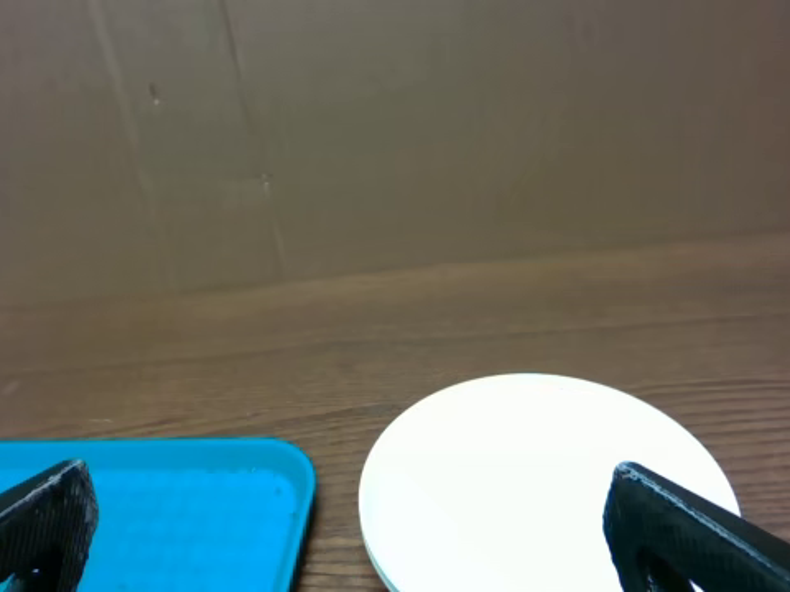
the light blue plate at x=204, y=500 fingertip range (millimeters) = 280
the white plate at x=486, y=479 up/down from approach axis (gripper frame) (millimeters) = down 160
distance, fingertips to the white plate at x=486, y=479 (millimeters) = 248
